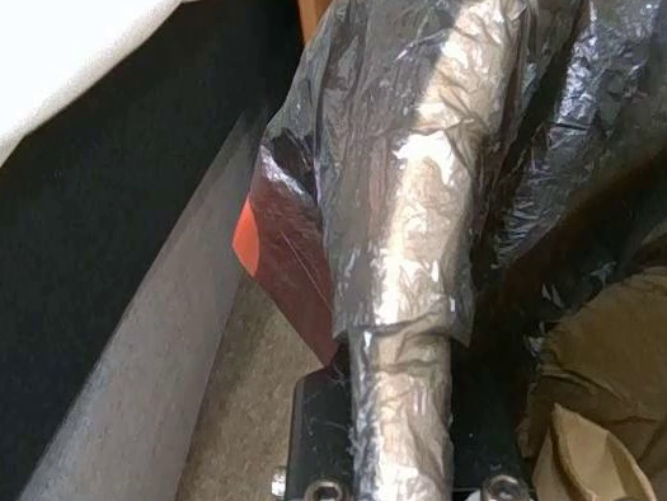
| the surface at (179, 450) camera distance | 504 mm. |
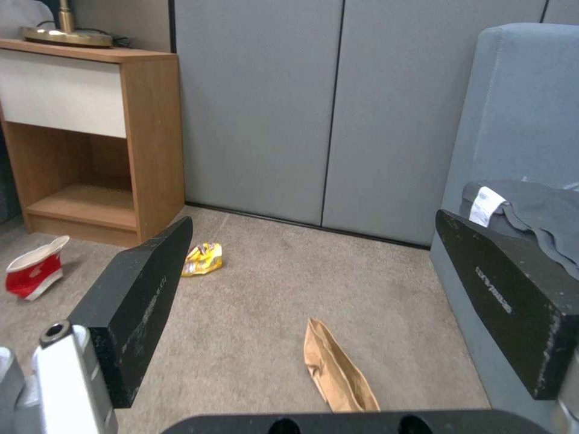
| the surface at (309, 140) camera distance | 1024 mm. |
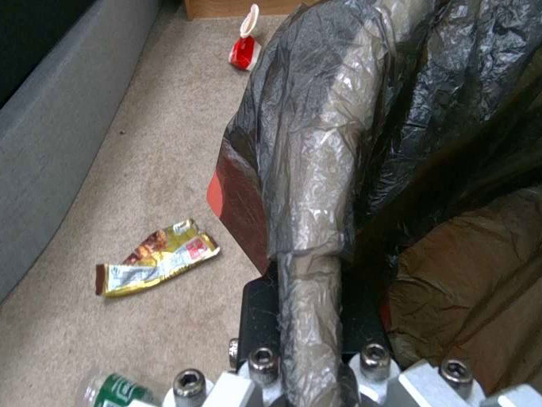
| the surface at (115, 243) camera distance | 686 mm. |
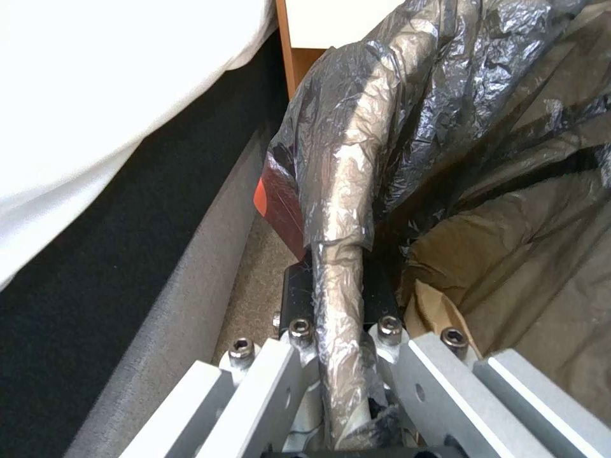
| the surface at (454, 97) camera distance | 139 mm. |
